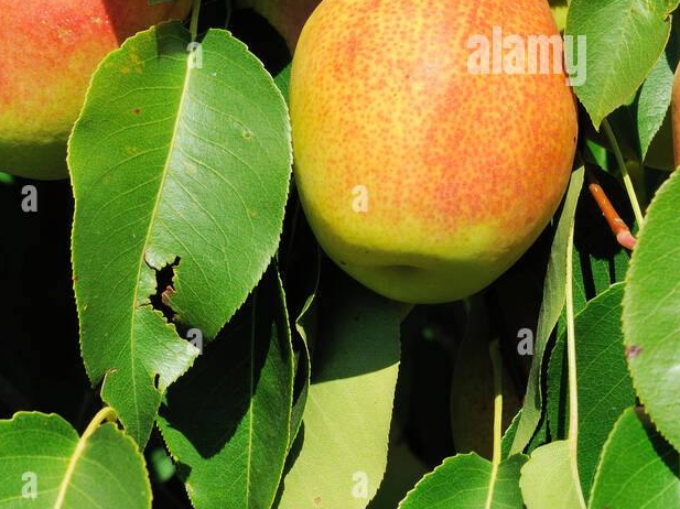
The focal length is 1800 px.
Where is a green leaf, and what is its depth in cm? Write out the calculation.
Location: (169, 207)
Edge pixels: (133, 436), (212, 35)
Apparent size = √((212 − 133)² + (436 − 35)²) = 409 px
Real size ≈ 10.0 cm
Distance from the camera = focal length × real size ÷ apparent size = 1800 × 10.0 ÷ 409 = 44.0 cm
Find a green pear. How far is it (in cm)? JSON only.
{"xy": [430, 88], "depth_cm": 43.2}
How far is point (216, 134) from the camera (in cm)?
44.7
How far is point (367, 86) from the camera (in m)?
0.432
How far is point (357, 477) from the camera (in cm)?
47.0
